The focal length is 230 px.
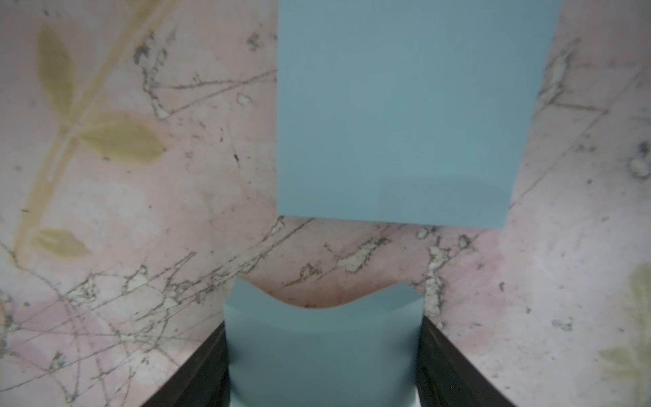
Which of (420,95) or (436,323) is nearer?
(420,95)

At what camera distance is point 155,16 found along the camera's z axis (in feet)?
0.237

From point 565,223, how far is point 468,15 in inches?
3.14

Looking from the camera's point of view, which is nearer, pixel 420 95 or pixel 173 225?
pixel 420 95

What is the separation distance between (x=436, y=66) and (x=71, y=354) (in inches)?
7.09

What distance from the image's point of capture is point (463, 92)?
6.7 centimetres

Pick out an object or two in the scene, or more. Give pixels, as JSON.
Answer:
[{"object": "light blue note", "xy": [322, 351]}]

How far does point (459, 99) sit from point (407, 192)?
0.096 feet

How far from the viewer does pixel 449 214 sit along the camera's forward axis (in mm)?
76

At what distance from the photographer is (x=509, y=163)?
0.071 meters

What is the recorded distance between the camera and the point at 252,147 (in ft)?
0.266

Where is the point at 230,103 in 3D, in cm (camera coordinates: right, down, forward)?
(-3.1, -3.0, 7.8)

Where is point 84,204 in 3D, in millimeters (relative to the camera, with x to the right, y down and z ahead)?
(-90, 2, 86)

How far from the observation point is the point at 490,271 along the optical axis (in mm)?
91

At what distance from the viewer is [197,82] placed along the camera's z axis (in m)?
0.076

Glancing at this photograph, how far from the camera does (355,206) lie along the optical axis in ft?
0.248

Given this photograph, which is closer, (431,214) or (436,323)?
(431,214)

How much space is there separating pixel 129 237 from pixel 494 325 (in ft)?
0.501
